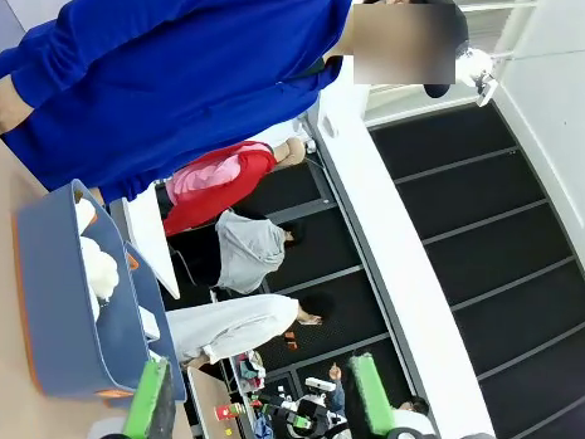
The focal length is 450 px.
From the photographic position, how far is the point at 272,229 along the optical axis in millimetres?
3841

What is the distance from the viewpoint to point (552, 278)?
4186 millimetres

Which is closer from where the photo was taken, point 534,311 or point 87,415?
point 87,415

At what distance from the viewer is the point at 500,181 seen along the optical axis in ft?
15.824

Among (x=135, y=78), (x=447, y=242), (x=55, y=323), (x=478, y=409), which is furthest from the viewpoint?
(x=447, y=242)

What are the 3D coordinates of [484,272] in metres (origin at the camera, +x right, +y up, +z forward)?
(1.972, -0.501, 4.345)

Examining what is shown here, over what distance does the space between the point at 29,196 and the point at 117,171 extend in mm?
215

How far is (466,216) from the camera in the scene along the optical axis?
468.5 cm

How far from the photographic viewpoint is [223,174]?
9.037 ft

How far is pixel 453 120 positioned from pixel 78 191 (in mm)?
5352

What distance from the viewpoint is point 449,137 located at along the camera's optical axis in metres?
5.197

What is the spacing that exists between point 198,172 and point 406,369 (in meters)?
2.812

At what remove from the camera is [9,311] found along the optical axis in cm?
44.4

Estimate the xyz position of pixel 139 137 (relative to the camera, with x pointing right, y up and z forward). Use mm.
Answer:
(-264, 146, 751)

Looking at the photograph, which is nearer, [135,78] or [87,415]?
[87,415]

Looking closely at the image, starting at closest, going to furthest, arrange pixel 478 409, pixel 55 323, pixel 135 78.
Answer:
pixel 55 323, pixel 135 78, pixel 478 409

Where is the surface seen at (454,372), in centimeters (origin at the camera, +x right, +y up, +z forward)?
(155.0, -141.2, 393.0)

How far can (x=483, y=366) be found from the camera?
387.3 cm

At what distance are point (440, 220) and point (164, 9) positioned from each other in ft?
14.753

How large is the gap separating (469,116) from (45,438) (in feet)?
18.546

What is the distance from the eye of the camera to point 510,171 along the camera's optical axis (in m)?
4.847

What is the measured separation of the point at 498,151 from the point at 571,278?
1.710m

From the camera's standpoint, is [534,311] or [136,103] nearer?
[136,103]
